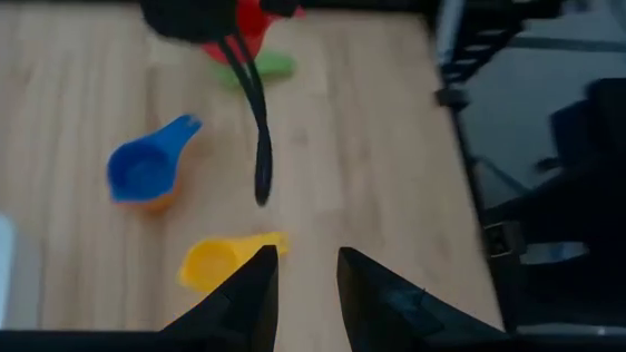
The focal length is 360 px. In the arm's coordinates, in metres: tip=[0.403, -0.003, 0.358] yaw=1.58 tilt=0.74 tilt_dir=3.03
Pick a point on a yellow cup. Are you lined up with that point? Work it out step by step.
Yellow cup: at (218, 255)
Spot straight below the gripper: (260, 330)
Offset right in the picture: about -0.054 m
Offset up in the picture: about 0.087 m
Picture right, in the arm's axes = (cos(yaw), sin(yaw)) = (cos(1.58), sin(1.58)) = (-0.009, 1.000)
Picture up, in the arm's axes = (-sin(yaw), cos(yaw)) = (-1.000, -0.009)
Move = offset right * picture right + offset up * picture up = -0.054 * (-0.009, 1.000) + 0.087 * (-1.000, -0.009) = (-0.087, -0.055) m
New position = tip + move = (0.403, -0.003) + (-0.087, -0.055) = (0.316, -0.058) m
Distance to move = sqrt((-0.087)^2 + (-0.055)^2) = 0.103 m
Lined up (within 0.02 m)? 0.103 >= 0.02, so no
